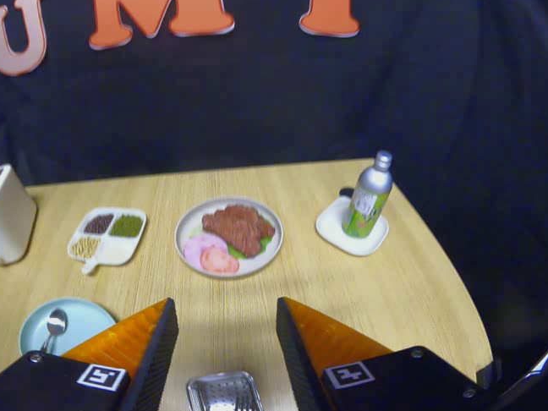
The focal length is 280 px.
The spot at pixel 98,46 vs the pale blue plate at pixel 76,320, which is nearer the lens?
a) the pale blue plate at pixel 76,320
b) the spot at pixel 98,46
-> a)
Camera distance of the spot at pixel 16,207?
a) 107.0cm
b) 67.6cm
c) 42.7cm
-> c)
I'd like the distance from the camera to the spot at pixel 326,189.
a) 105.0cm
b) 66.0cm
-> b)
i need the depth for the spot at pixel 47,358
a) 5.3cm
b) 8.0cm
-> a)
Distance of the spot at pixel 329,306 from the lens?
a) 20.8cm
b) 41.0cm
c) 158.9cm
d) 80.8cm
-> b)
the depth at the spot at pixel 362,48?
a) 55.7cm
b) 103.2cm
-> a)
